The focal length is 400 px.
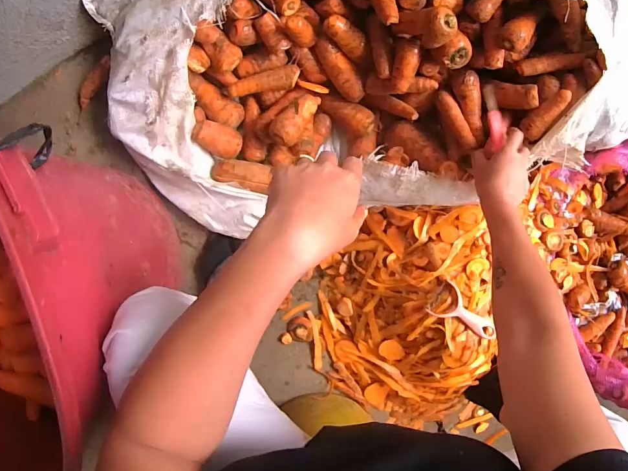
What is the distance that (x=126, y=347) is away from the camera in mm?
303

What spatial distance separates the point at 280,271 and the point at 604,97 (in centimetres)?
60.6

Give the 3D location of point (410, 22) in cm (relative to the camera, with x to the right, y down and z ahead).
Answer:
(14.1, -33.4, 54.2)

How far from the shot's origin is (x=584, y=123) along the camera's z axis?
53.1 cm

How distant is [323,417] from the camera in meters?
0.700

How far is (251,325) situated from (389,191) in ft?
1.360

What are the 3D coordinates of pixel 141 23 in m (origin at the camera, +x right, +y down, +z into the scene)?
(-0.297, -0.332, 0.536)

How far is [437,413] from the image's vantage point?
81.2 cm

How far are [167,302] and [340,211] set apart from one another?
18.2 cm

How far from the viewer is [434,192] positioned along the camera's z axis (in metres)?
0.621

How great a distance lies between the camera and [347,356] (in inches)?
30.78

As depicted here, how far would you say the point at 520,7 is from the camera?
1.713 feet

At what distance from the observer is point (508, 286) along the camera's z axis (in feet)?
1.273

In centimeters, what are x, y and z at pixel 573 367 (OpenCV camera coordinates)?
(22.0, 12.1, 27.9)

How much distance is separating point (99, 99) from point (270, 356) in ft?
2.130

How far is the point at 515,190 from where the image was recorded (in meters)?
0.489
